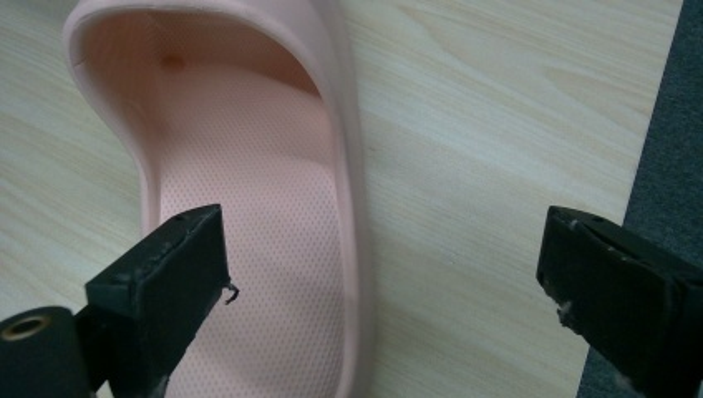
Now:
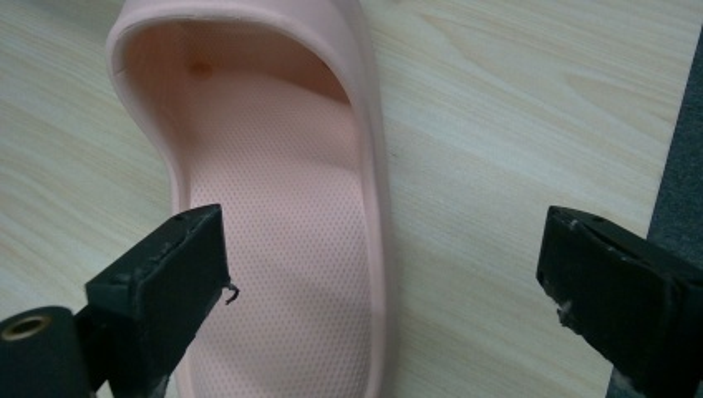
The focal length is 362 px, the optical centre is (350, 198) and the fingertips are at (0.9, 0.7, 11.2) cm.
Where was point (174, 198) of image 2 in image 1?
[144, 193]
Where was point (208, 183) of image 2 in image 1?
[179, 178]
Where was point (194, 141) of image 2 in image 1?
[165, 135]
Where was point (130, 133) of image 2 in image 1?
[101, 128]
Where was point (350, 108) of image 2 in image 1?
[322, 102]
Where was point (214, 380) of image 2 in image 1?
[197, 376]
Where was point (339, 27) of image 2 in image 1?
[308, 17]
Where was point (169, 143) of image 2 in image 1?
[137, 137]
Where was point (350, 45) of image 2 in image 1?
[320, 37]
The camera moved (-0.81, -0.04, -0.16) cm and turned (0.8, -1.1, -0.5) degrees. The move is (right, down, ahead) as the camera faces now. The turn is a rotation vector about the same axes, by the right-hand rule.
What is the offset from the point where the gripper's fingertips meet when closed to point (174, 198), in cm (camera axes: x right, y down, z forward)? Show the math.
Same point in image 1: (144, 193)
Lens distortion: small
Without the rotation = (144, 193) rotated by (-0.8, 1.1, 0.5) degrees = (153, 196)
Shift in x = 153 - 174 = -21 px
Pixels from centre = 153 - 350 = -197 px
Depth = (focal length × move right - pixels from centre × move ahead) / shift = (362 × (-0.81) - (-197) × (-0.16)) / (-21) = (-293.22 - 31.52) / (-21) = -324.74 / (-21) = 15.5 cm
Right of the camera = (x - centre x) × depth / focal length = (174 - 350) × 15.5 / 362 = -7.5 cm
Down from the camera = (y - centre y) × depth / focal length = (198 - 198) × 15.5 / 362 = 0.0 cm
From the fingertips = (right, down, depth) - fingertips = (-7.5, 0.0, 15.5) - (0.9, 0.7, 11.2) = (-8.4, -0.7, 4.3) cm
Is that point where the fingertips would close? no
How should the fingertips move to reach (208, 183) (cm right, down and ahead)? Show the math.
Same point in image 1: (179, 178)
Lens distortion: small
Without the rotation = (179, 178) rotated by (-0.8, 1.1, 0.5) degrees = (188, 182)
Shift in x = 188 - 208 = -20 px
Pixels from centre = 188 - 350 = -162 px
Depth = (focal length × move right - pixels from centre × move ahead) / shift = (362 × (-0.81) - (-162) × (-0.16)) / (-20) = (-293.22 - 25.92) / (-20) = -319.14 / (-20) = 16.0 cm
Right of the camera = (x - centre x) × depth / focal length = (208 - 350) × 16.0 / 362 = -6.3 cm
Down from the camera = (y - centre y) × depth / focal length = (183 - 198) × 16.0 / 362 = -0.7 cm
From the fingertips = (right, down, depth) - fingertips = (-6.3, -0.7, 16.0) - (0.9, 0.7, 11.2) = (-7.2, -1.4, 4.8) cm
Is that point where the fingertips would close? no
